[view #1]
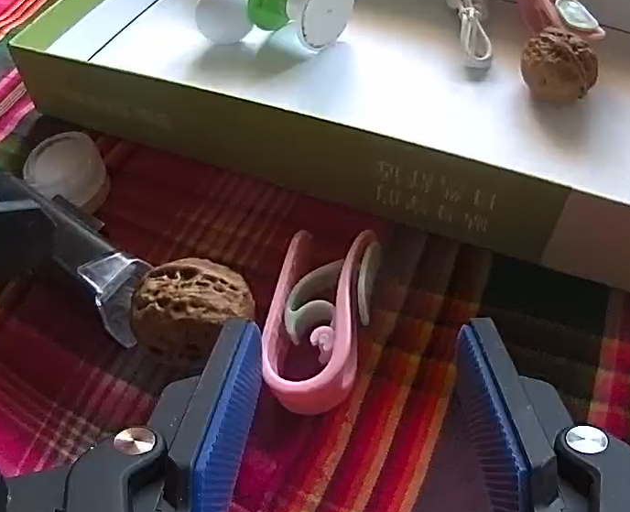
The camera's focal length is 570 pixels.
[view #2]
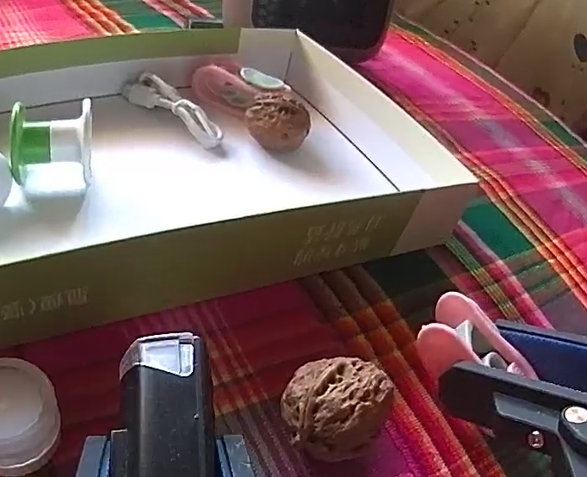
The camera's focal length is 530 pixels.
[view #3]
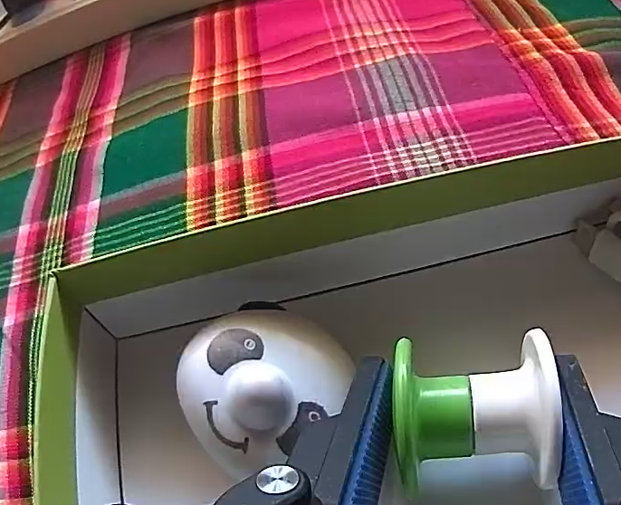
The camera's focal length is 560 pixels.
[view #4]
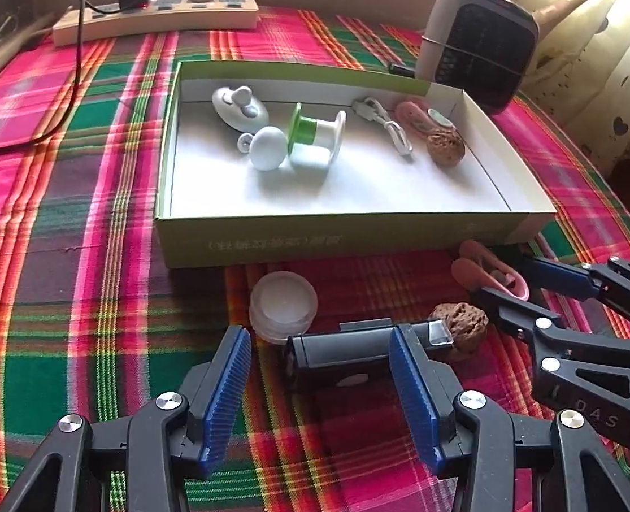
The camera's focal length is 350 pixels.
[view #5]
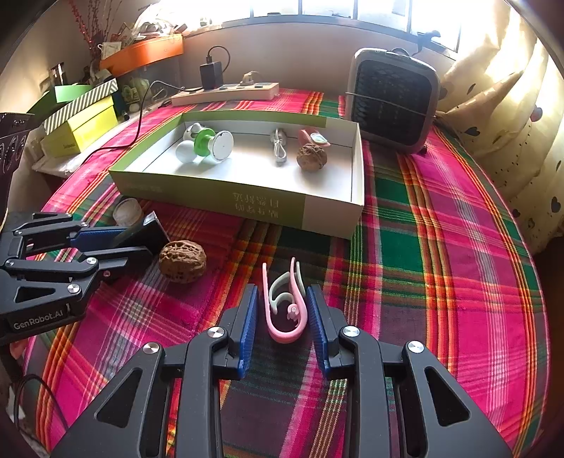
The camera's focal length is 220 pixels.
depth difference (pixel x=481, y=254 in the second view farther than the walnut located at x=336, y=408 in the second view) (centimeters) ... 11.0
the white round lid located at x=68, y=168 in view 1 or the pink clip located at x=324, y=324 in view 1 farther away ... white round lid
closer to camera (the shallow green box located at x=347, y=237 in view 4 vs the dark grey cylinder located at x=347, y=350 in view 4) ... dark grey cylinder
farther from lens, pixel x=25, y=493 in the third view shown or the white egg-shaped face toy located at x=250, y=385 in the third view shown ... pixel x=25, y=493 in the third view shown
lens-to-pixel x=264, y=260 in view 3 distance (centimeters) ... 13.4
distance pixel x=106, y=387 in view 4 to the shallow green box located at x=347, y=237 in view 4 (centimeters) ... 12.5
